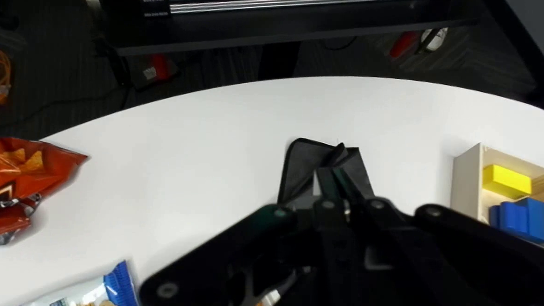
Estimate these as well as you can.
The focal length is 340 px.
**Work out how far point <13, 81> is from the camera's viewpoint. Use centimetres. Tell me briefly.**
From where the picture was taken, point <13, 81> is about 129.0 cm away.

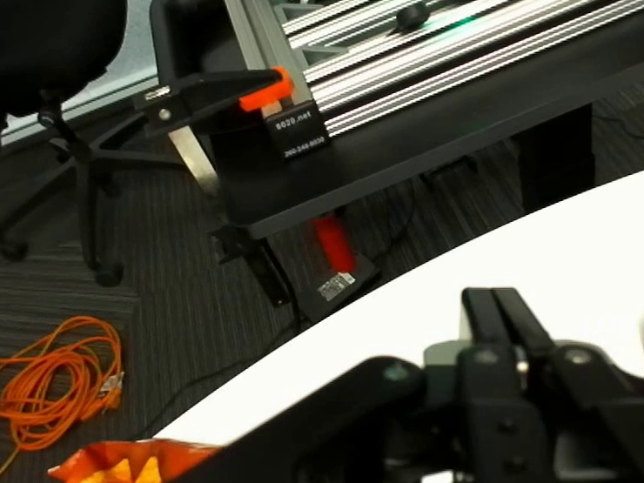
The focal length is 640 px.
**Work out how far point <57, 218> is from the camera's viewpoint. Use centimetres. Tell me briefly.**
From where the picture was taken, point <57, 218> is about 194.2 cm away.

